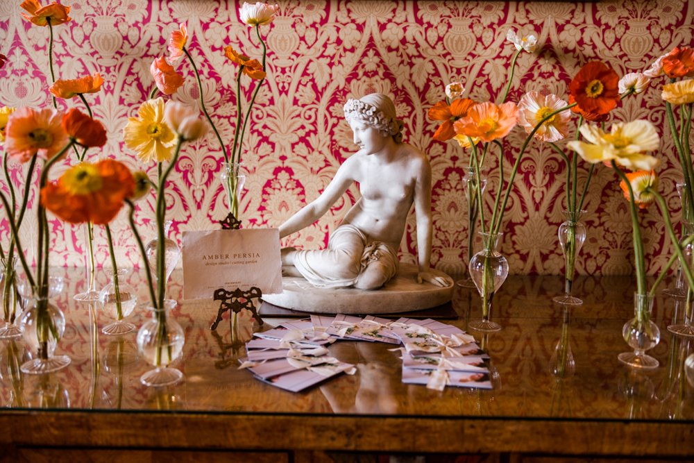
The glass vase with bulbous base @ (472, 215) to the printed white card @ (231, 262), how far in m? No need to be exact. 0.6 m
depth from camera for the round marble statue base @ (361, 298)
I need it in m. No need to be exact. 1.7 m
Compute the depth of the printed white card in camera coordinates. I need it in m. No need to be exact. 1.6 m
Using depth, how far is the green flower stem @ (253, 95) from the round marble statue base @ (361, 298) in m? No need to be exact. 0.5 m
